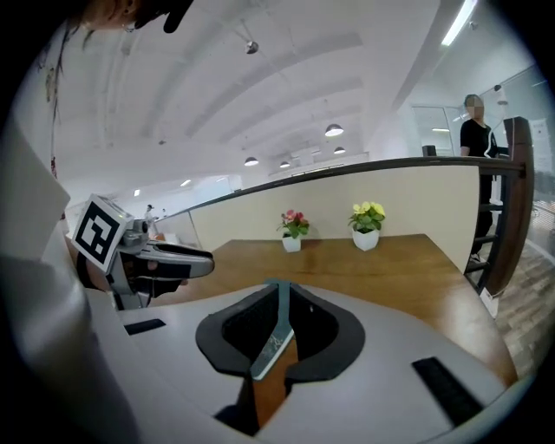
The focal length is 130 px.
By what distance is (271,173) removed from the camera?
6.486m

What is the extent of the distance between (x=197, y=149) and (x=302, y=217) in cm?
519.4

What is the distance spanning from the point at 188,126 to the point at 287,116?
123.02 inches

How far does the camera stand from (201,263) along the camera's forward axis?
0.148 m

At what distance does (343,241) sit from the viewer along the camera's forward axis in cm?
48.2

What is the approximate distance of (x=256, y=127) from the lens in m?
3.996

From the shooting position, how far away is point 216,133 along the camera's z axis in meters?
3.738

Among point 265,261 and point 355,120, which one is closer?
point 265,261

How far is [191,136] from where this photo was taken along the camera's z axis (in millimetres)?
3402

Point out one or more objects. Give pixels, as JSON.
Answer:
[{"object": "person", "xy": [479, 121]}]

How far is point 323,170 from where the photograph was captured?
512 millimetres

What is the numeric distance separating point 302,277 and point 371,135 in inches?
182.24

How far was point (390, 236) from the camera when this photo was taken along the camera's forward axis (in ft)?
1.358

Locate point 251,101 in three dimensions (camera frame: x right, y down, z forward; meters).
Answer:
(-0.899, -3.262, 2.815)

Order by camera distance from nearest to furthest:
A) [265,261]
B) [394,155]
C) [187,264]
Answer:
[187,264]
[265,261]
[394,155]

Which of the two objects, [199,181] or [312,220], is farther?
[199,181]

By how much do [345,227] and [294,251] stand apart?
22.3 centimetres

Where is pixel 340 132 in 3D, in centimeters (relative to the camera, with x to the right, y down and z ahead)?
(161.8, -250.8, 318.1)
